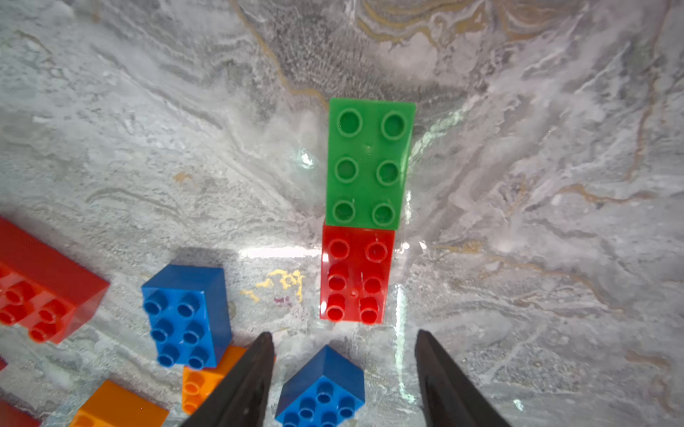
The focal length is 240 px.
The gap from the gripper tips to the blue brick seen at (184, 294) is around 8 cm.
The sideways and vertical offset from the gripper's axis to the green studded plastic brick seen at (371, 126) is 1 cm to the right and 7 cm up.
Counting only the direction the gripper points, the green studded plastic brick seen at (371, 126) is ahead of the jaw tips by 3 cm.
